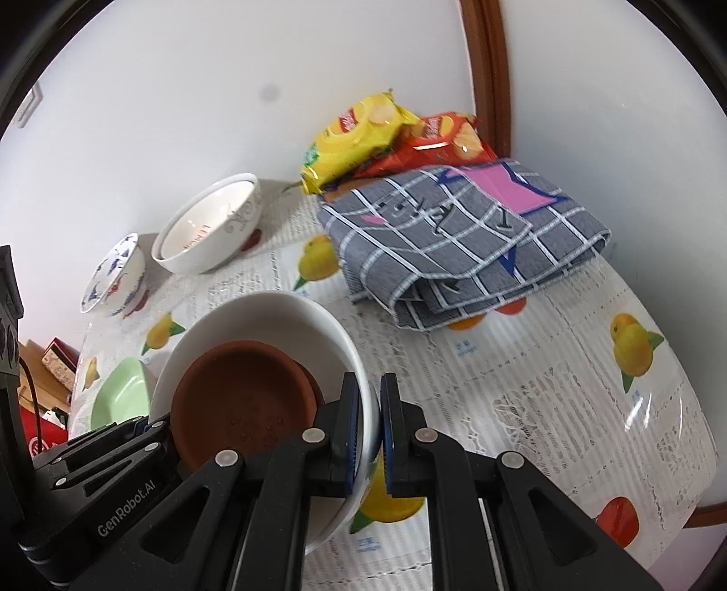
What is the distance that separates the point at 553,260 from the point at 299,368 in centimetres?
23.1

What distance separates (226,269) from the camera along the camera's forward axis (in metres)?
0.342

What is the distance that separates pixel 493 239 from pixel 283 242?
0.257 metres

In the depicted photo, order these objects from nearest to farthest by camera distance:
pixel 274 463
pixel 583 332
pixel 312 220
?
pixel 274 463 → pixel 583 332 → pixel 312 220

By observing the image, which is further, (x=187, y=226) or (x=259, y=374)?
(x=187, y=226)

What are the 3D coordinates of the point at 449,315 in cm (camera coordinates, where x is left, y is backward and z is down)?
(-6.6, -22.4, 0.4)

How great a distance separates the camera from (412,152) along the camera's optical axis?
0.332m

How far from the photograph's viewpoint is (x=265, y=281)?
316 millimetres

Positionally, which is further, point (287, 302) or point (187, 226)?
point (187, 226)

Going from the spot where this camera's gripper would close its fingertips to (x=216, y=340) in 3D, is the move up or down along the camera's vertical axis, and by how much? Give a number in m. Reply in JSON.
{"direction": "up", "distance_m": 0.020}

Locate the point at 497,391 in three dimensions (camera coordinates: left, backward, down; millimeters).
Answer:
(-97, -192, 62)

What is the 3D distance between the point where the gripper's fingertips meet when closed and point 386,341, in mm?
109

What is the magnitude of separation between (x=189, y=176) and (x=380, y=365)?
45.9 centimetres

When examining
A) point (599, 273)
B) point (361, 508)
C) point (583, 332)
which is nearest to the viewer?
point (361, 508)

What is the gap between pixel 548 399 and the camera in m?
0.176

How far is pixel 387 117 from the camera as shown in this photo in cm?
29.2

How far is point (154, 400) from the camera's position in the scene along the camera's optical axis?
11.1 centimetres

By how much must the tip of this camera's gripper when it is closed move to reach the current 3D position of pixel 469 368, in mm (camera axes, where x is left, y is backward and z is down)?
(-77, -79, 9)

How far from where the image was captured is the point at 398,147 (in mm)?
338

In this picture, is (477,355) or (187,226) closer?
(477,355)

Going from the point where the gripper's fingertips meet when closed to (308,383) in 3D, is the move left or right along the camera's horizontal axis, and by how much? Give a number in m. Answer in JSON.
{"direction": "left", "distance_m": 0.026}

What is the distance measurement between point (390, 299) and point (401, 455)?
128mm

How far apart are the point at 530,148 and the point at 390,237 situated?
40.2cm

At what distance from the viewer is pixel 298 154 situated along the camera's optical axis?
0.425 metres

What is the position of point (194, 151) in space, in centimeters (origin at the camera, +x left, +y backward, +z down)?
(29.8, -35.2, -27.0)

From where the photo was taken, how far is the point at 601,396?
16.2 cm

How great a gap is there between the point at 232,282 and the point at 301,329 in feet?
0.797
